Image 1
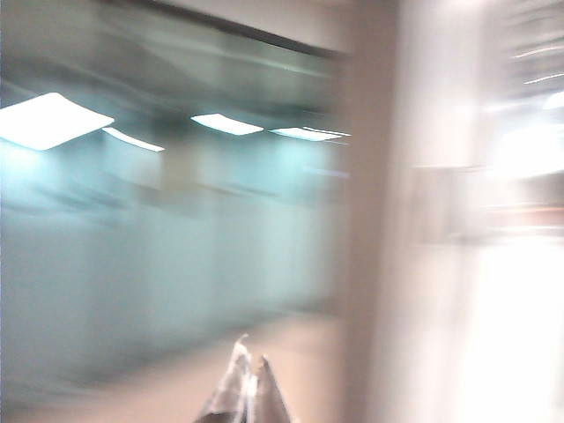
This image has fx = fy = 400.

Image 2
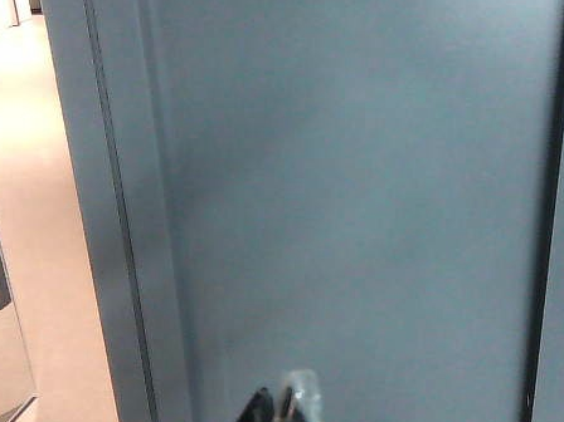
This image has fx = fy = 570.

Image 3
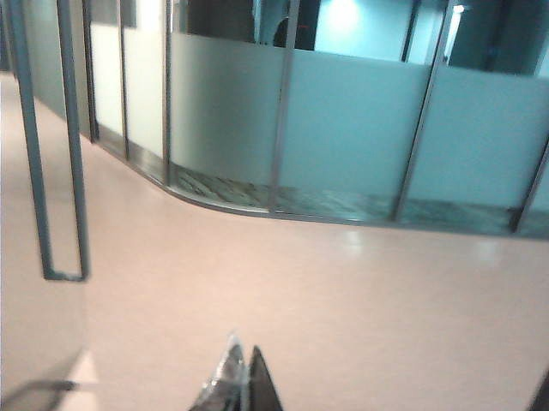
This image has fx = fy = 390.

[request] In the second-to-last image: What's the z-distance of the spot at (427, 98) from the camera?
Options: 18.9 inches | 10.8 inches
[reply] 10.8 inches
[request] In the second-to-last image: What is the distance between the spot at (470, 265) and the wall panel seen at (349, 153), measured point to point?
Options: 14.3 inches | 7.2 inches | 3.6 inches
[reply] 3.6 inches
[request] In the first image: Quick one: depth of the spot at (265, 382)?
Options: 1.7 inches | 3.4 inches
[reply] 3.4 inches
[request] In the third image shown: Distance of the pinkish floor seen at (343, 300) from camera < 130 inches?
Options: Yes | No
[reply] Yes
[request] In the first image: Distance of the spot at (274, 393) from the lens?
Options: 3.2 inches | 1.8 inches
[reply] 3.2 inches
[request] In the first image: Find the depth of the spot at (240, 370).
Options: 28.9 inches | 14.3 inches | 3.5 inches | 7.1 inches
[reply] 3.5 inches
